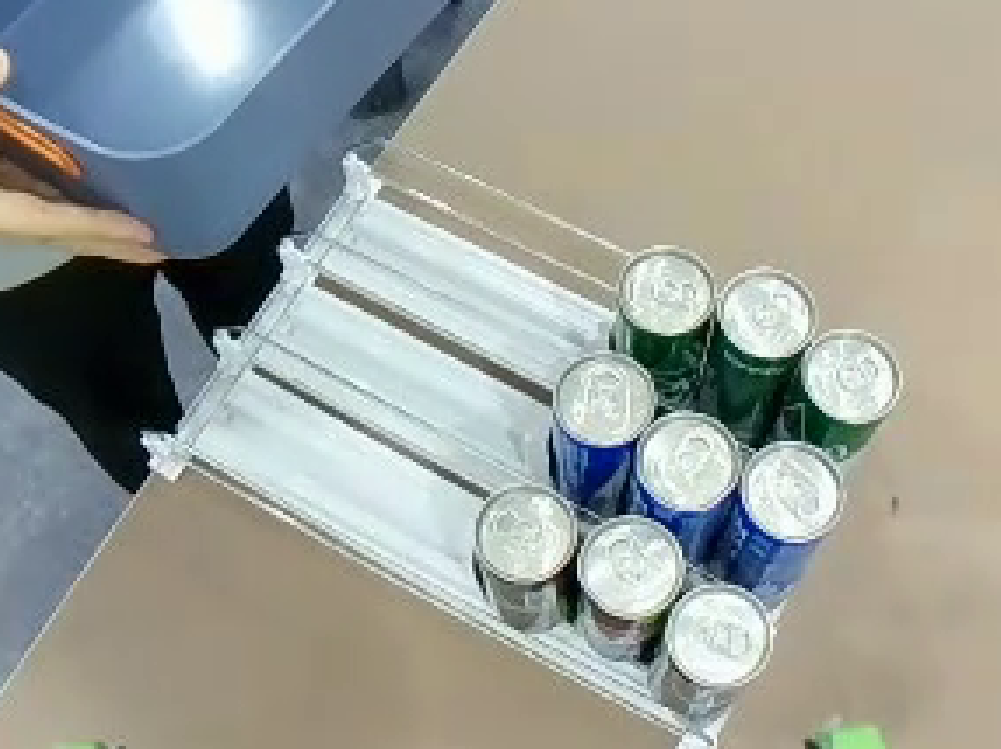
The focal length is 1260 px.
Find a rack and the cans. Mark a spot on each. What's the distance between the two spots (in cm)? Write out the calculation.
Rack: at (379, 341), depth ≈ 79.3 cm
Cans: at (694, 481), depth ≈ 60.1 cm
Difference in the image plane ≈ 18.0 cm
Depth difference = 79.3 − 60.1 = 19.2 cm
Total distance = √(difference in the image plane² + depth difference²) = √(18.0² + 19.2²) = 26.3 cm
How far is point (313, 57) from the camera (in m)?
0.523
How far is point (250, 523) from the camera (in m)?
0.754
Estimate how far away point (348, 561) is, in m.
0.741
